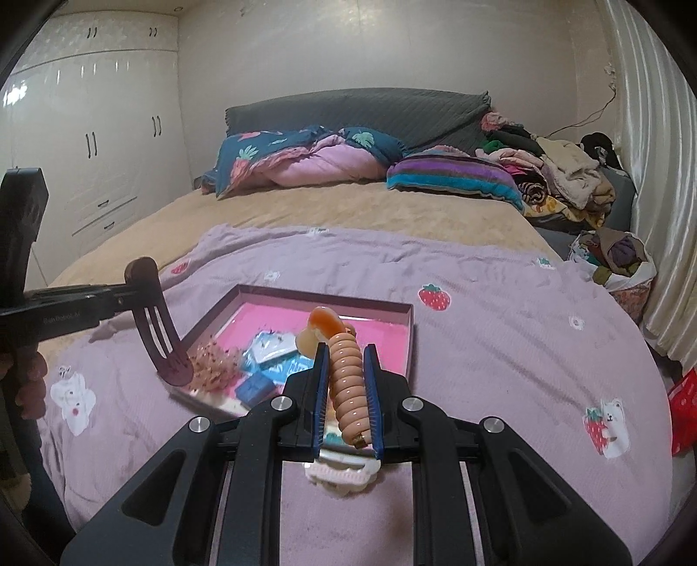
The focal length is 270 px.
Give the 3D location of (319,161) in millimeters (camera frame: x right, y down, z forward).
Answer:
(-129, -607, 1199)

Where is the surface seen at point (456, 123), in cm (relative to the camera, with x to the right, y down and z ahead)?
(79.1, -116.7, 153.7)

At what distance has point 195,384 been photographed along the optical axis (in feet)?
0.926

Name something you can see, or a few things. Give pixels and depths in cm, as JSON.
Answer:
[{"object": "speckled brownish hairpiece", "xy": [212, 371], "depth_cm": 29.8}, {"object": "peach ribbed hair clip", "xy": [346, 378], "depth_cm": 10.8}]

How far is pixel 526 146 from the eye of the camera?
1224 mm

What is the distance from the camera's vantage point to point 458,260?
0.546 meters

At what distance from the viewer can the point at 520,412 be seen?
0.786ft

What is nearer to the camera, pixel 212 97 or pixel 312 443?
pixel 312 443

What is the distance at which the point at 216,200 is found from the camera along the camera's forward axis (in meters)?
1.247

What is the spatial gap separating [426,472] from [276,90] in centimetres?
256.2

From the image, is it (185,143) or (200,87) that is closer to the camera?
(200,87)

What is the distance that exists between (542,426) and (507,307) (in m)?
0.226

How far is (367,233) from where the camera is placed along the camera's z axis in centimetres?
67.3

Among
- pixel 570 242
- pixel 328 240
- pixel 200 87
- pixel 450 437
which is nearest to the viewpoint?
pixel 450 437

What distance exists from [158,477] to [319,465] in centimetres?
19.9

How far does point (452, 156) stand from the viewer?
41.55 inches

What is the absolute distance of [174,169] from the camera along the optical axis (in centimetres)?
217.7

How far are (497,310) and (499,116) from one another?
1.779 meters
